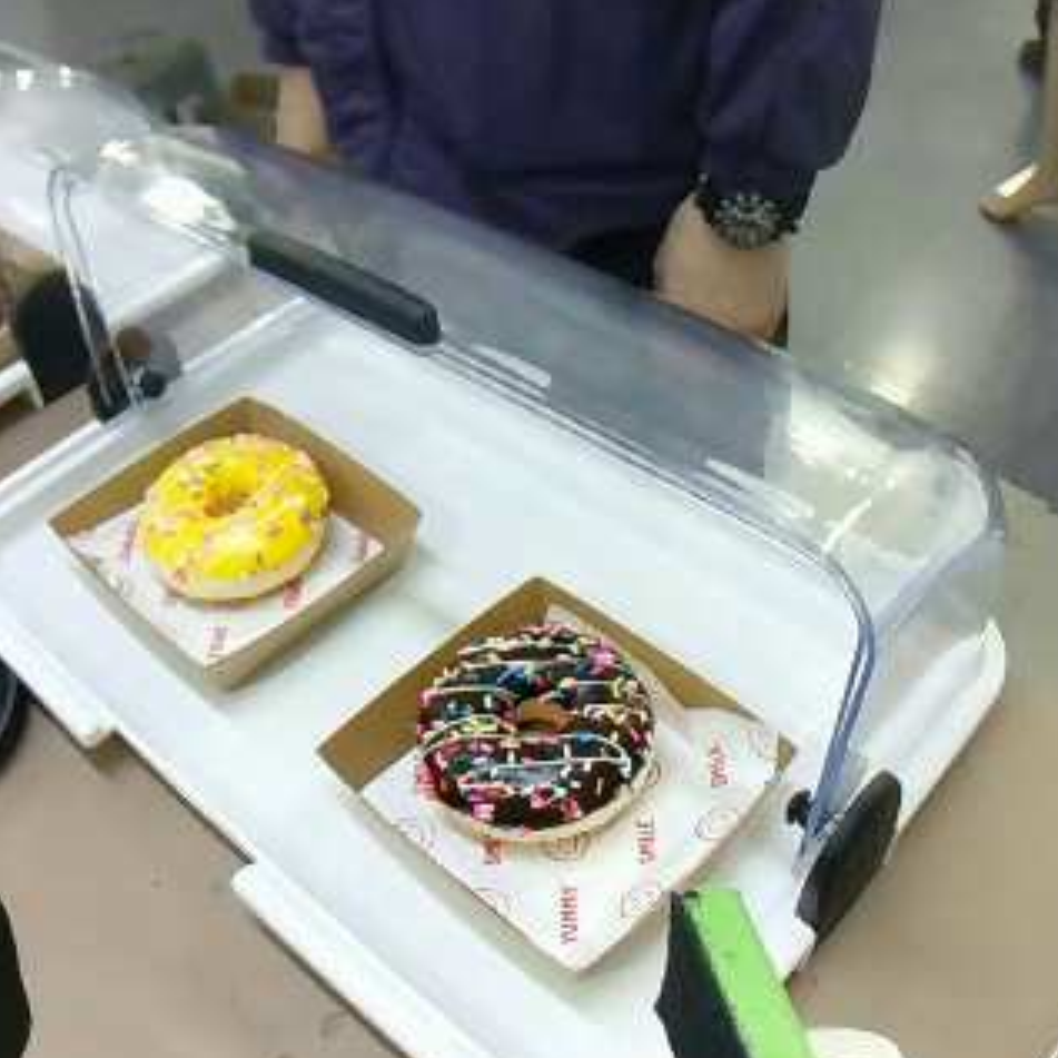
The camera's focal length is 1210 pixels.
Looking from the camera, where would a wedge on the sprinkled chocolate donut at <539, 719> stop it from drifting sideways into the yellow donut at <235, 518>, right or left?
Left
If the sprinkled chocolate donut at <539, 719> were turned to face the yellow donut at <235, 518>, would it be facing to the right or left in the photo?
Left
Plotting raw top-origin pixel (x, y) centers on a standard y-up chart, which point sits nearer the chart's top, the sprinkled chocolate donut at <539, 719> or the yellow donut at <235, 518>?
The sprinkled chocolate donut
